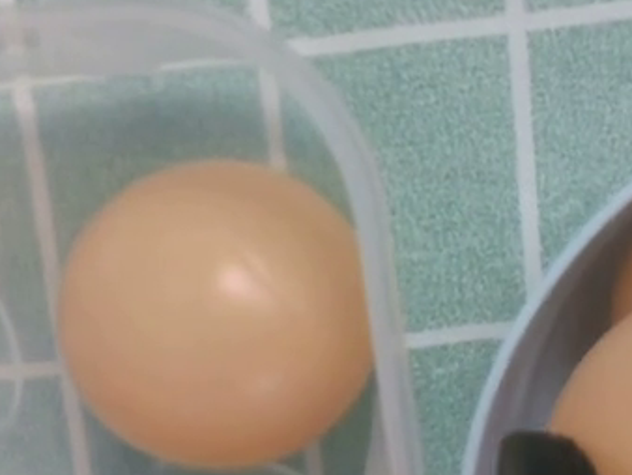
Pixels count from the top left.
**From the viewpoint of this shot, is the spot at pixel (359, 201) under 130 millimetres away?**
no

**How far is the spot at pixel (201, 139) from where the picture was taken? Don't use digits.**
one hundred eighty-three millimetres

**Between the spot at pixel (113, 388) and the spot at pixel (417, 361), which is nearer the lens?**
the spot at pixel (113, 388)

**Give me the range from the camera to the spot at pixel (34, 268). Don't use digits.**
one hundred ninety-three millimetres

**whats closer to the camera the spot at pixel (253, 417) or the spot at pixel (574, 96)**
the spot at pixel (253, 417)

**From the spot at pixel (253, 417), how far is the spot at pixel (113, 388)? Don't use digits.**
twenty millimetres

